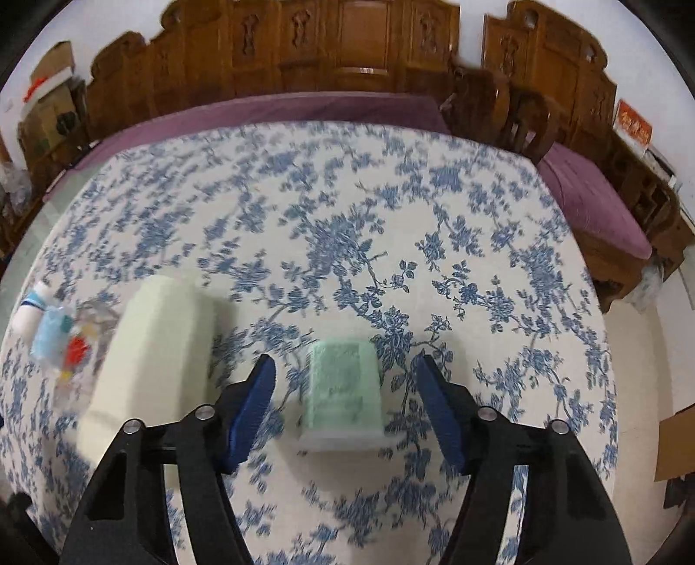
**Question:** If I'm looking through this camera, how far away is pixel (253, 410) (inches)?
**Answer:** I'd estimate 3.4 in.

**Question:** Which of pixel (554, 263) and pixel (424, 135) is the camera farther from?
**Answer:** Pixel (424, 135).

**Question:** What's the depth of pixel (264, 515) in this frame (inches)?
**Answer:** 5.2 in, roughly.

